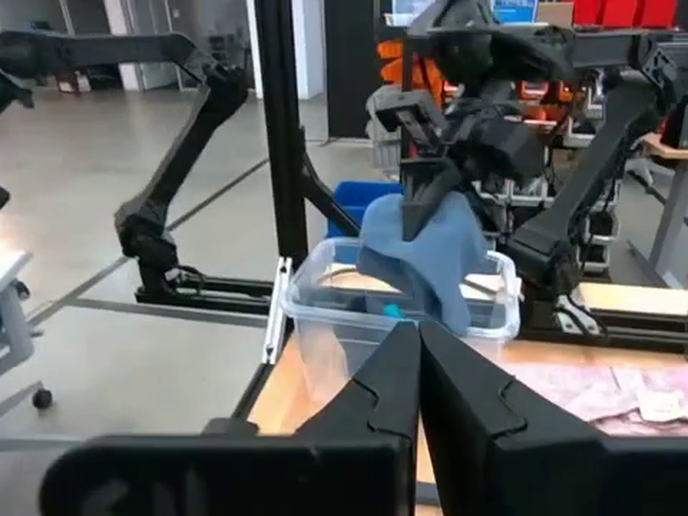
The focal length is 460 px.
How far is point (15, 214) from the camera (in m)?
3.269
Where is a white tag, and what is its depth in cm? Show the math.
Pixel: (658, 403)
Endpoints: (639, 406), (681, 406)
Size in the image = 681 - 639 = 42 px
True size: about 4.2 cm
Distance = focal length * true size / size in the image = 460 * 4.2 / 42 = 46.0 cm
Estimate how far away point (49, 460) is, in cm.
146.8
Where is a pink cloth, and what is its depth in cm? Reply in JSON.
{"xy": [594, 392], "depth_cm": 51.8}
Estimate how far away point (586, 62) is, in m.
0.514
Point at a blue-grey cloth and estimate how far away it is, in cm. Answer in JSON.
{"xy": [422, 265], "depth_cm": 41.1}
